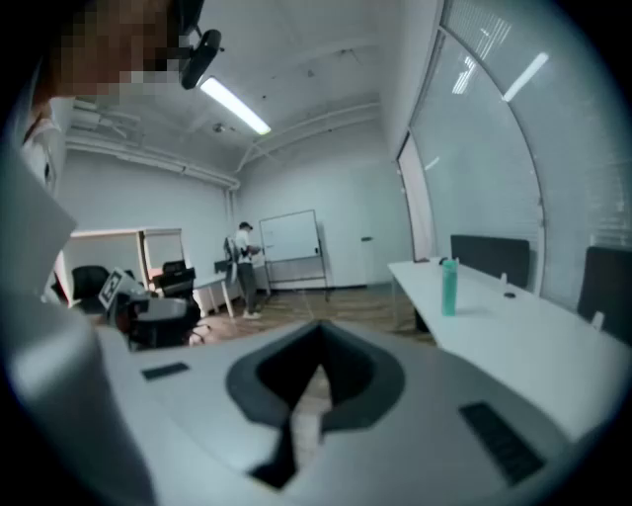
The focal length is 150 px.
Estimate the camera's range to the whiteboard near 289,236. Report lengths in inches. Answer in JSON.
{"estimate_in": 107.9}

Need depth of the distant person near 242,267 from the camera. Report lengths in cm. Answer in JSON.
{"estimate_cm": 227.7}

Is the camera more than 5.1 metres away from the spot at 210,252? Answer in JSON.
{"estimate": false}

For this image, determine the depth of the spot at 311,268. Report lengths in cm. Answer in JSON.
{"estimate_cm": 325.4}

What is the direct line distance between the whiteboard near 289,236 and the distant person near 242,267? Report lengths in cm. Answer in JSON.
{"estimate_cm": 100.7}

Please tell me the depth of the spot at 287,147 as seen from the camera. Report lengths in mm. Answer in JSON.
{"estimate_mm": 3191}

